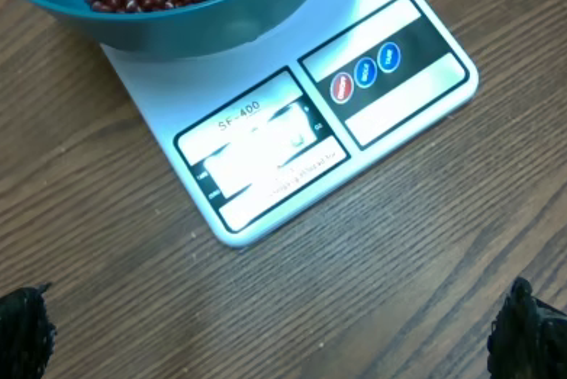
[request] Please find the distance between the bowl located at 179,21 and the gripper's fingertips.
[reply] About 11 centimetres
